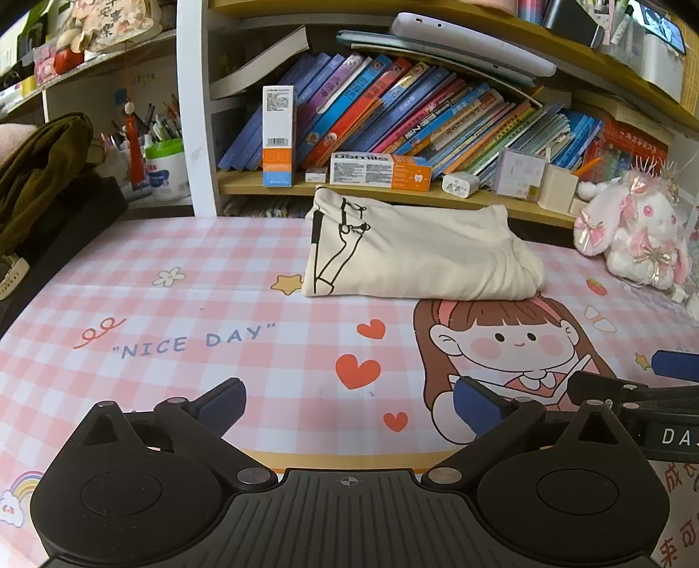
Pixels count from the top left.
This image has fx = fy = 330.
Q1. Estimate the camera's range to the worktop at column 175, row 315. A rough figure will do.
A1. 27 centimeters

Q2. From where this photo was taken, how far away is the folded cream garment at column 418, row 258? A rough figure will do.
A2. 29 centimeters

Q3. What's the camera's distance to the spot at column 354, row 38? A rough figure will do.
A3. 33 centimeters

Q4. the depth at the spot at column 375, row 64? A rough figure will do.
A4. 37 centimeters

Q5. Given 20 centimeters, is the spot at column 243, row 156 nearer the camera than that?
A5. no

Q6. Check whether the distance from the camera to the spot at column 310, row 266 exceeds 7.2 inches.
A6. yes

